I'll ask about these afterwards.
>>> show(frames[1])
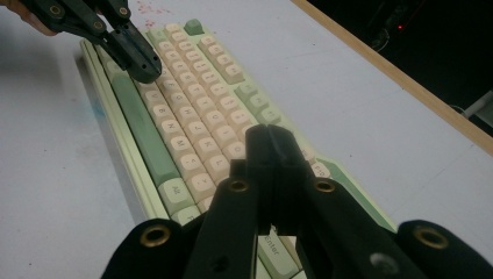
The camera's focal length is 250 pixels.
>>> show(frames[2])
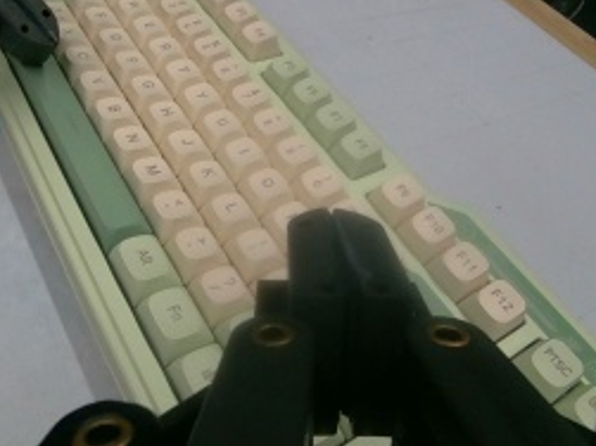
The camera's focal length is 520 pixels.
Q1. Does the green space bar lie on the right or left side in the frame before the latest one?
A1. left

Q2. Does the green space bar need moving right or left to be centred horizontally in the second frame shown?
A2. right

